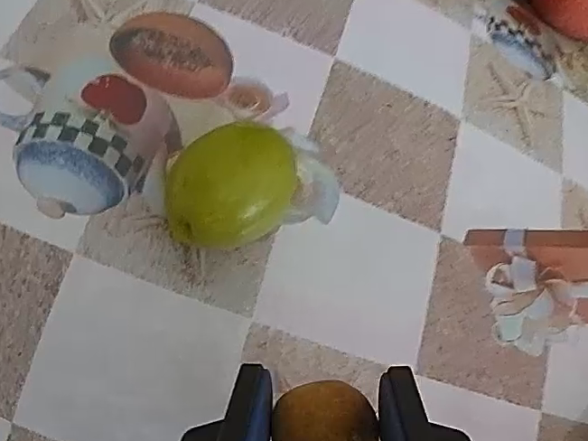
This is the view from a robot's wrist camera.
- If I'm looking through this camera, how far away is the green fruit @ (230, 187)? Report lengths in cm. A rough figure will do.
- 17 cm from the camera.
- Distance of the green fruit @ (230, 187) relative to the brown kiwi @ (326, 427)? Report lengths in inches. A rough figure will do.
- About 3 in, straight-line.
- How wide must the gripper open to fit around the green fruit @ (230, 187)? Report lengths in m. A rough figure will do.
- Roughly 0.04 m.
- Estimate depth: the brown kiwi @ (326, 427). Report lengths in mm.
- Maybe 108 mm.
